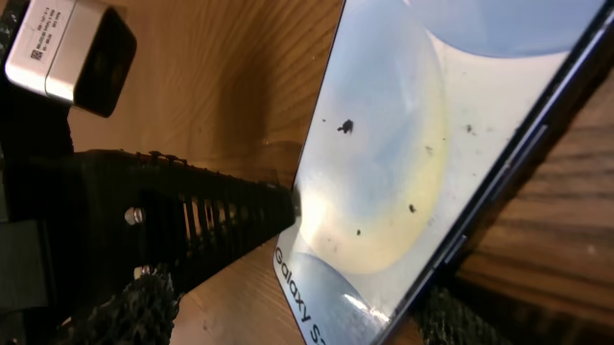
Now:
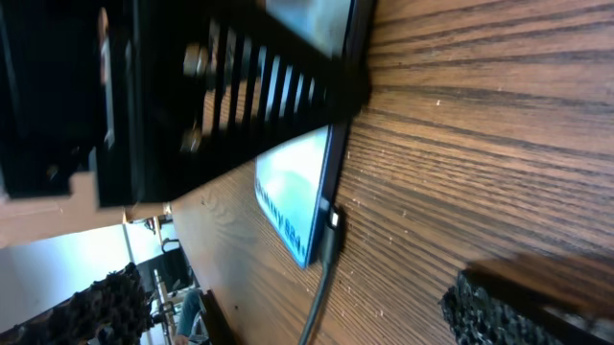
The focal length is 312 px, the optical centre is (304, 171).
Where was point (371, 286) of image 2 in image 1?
out of view
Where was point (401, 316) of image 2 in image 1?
out of view
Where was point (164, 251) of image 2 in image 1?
out of view
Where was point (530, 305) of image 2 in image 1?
on the gripper
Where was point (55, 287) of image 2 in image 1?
out of view
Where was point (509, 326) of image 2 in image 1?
on the gripper
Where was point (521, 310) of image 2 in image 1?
on the gripper
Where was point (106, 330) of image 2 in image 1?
on the gripper
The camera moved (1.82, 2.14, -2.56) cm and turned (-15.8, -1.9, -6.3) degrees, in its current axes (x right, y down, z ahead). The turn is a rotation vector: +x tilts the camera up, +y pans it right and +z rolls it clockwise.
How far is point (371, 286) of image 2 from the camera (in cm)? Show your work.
In image 1: out of view, so can't triangulate
Depth ≈ 13.9 cm
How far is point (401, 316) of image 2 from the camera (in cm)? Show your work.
In image 1: out of view, so can't triangulate
Depth ≈ 12.6 cm
